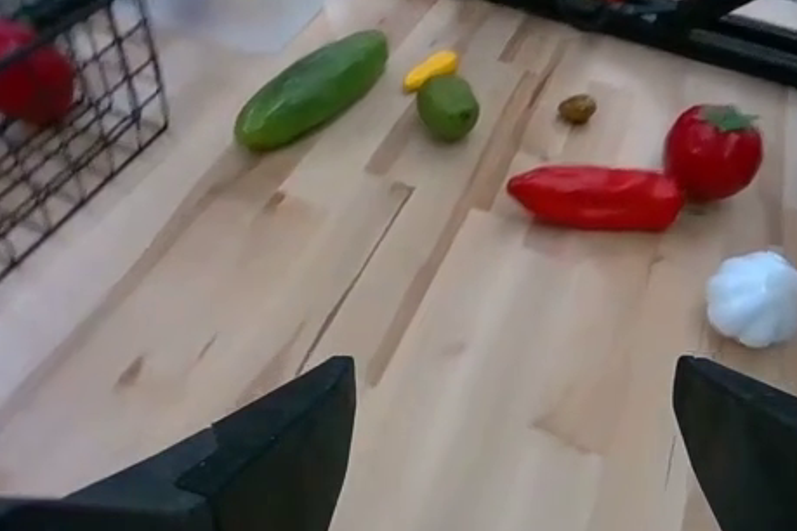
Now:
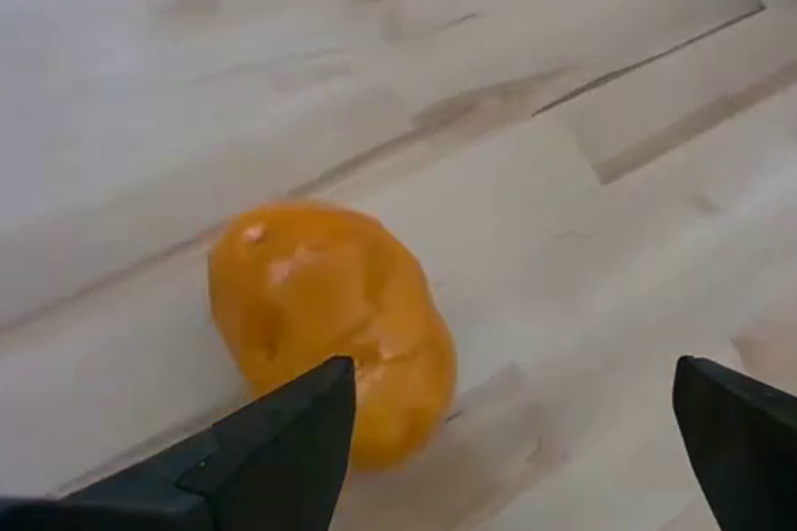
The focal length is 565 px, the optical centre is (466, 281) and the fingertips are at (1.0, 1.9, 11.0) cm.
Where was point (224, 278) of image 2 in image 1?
out of view
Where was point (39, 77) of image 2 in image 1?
out of view
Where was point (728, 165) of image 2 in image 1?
[454, 307]
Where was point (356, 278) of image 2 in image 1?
out of view
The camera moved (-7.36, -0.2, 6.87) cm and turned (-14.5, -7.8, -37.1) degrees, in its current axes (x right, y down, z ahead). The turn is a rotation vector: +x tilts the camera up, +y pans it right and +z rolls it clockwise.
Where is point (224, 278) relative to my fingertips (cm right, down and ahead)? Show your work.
Same point in image 1: out of view, so can't triangulate
Estimated depth ≈ 16.5 cm
Right of the camera = (x − centre x) × depth / focal length = (224 − 466) × 16.5 / 565 = -7.1 cm
Down from the camera = (y − centre y) × depth / focal length = (278 − 281) × 16.5 / 565 = -0.1 cm
From the fingertips = (right, down, depth) − fingertips = (-7.1, -0.1, 16.5) − (1.0, 1.9, 11.0) = (-8.1, -2.0, 5.5) cm
Would closing now pinch that exact spot? no
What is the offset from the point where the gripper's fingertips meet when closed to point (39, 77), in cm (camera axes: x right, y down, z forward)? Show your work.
Same point in image 1: out of view, so can't triangulate
Estimated depth ≈ 20.5 cm
Right of the camera ≈ -15.8 cm
Down from the camera ≈ -7.5 cm
From the fingertips = (right, down, depth) − fingertips = (-15.8, -7.5, 20.5) − (1.0, 1.9, 11.0) = (-16.8, -9.4, 9.5) cm
Would closing now pinch that exact spot? no
